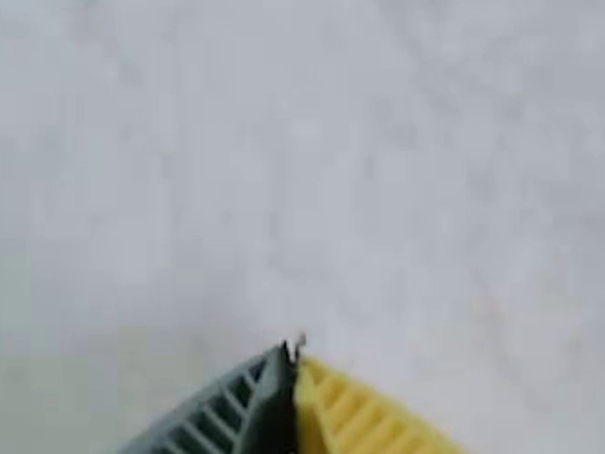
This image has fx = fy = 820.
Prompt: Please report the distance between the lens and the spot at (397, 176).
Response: Roughly 0.149 meters.

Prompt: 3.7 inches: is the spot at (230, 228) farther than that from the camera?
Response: Yes.

